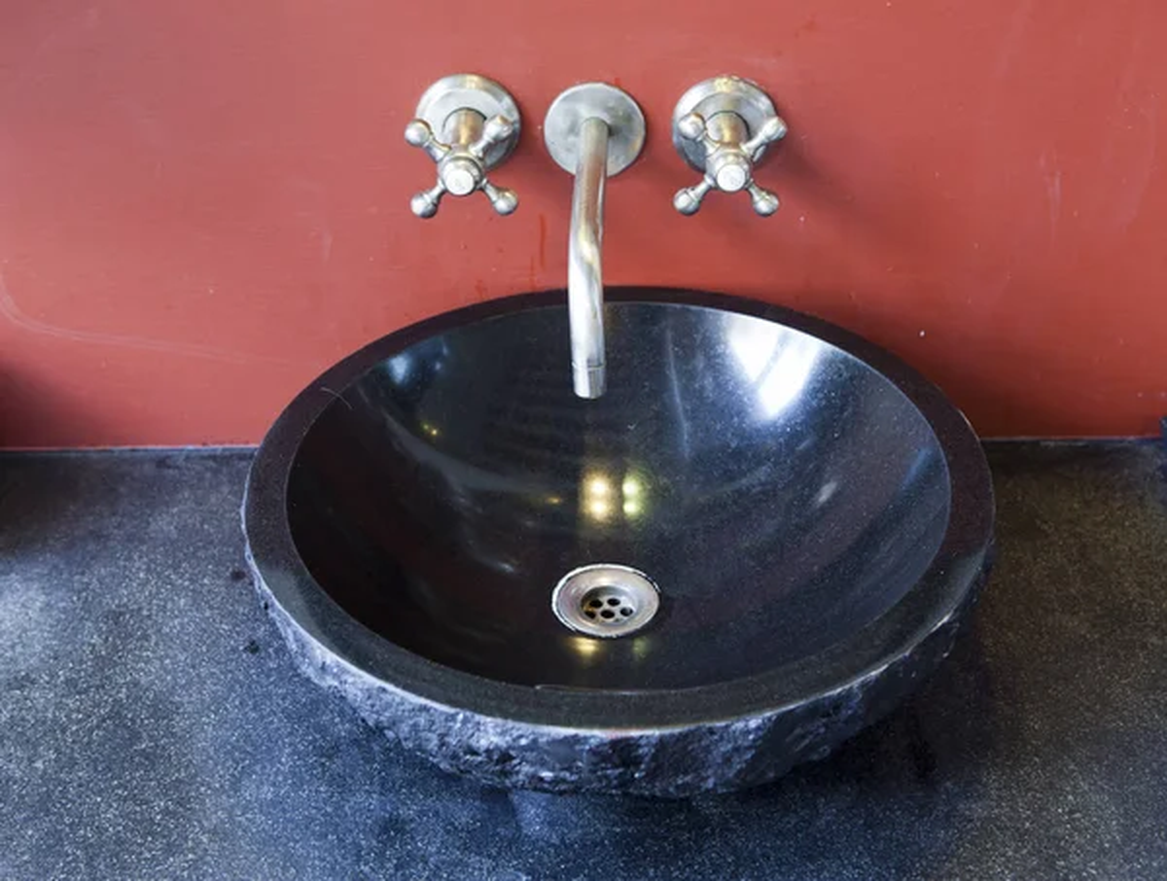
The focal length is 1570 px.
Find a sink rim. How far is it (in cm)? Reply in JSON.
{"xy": [623, 708], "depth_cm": 76.6}
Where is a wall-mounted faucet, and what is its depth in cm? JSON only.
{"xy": [594, 158], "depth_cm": 93.8}
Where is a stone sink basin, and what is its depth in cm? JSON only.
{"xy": [623, 539], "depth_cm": 98.9}
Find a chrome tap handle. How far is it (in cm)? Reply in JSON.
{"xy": [465, 140], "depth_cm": 94.7}
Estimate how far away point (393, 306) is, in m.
1.05
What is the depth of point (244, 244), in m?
1.03
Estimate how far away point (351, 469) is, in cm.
94.6
